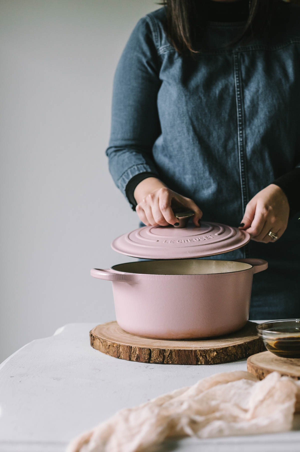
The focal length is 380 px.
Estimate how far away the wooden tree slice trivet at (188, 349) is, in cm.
67.4
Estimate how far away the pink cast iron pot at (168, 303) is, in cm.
68.9
